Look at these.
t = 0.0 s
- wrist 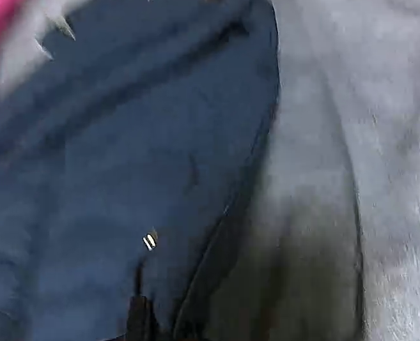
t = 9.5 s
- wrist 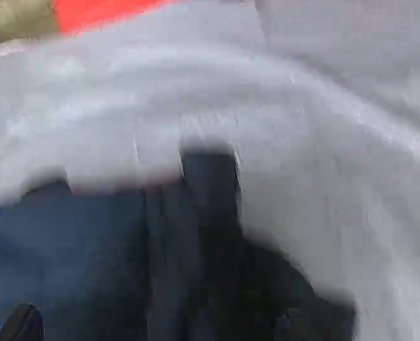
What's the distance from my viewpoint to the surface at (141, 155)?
about 359 millimeters
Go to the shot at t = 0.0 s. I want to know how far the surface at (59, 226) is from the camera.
about 278 millimeters
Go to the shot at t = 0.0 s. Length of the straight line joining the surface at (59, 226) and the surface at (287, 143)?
about 175 millimeters
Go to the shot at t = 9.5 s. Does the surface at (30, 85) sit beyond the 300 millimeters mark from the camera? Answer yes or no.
yes
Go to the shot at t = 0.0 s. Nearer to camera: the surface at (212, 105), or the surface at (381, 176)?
the surface at (381, 176)
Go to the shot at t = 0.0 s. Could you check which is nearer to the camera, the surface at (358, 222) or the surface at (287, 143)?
the surface at (358, 222)
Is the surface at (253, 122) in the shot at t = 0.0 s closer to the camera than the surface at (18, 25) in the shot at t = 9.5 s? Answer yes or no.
yes
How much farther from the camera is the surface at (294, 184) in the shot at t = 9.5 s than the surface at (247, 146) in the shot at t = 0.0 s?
56 millimeters
